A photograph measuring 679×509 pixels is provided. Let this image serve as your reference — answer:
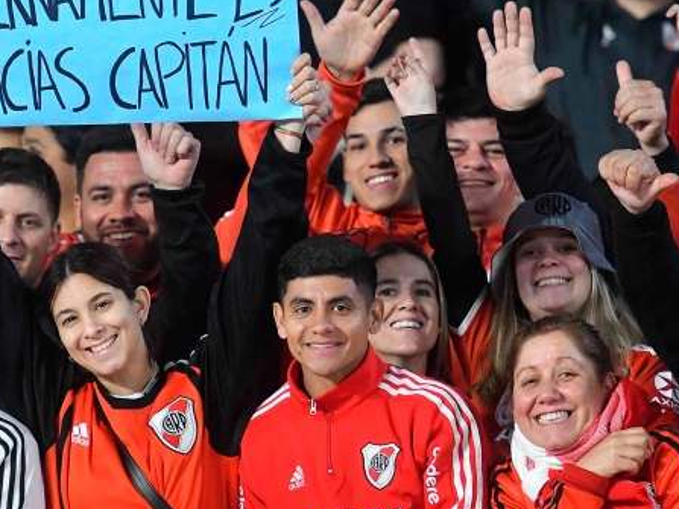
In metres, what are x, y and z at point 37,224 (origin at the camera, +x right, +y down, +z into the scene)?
(-0.95, -0.10, 12.62)

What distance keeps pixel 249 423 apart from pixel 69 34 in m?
1.40

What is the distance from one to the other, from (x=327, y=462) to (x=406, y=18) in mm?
5364

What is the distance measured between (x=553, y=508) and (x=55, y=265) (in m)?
1.91

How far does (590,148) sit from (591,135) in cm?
5

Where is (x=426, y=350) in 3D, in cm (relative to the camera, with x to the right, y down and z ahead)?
(25, 27, 1141)

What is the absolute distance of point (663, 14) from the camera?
15.8 meters

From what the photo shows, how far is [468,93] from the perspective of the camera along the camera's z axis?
13.5m

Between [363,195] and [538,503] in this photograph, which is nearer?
[538,503]

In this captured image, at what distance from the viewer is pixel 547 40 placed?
15.9 m

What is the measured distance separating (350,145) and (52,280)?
238 cm

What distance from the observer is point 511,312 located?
38.0ft

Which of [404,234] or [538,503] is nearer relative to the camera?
[538,503]

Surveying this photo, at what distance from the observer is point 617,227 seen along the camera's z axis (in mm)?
10476

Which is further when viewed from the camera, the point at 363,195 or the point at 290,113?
the point at 363,195

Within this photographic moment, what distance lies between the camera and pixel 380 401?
10.4 m

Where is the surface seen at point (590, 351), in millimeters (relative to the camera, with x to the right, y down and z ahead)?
(651, 252, 10433)

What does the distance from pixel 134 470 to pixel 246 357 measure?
1.73ft

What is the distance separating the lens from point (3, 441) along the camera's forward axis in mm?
10638

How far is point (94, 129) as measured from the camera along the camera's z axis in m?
14.0

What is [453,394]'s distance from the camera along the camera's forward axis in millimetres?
10526
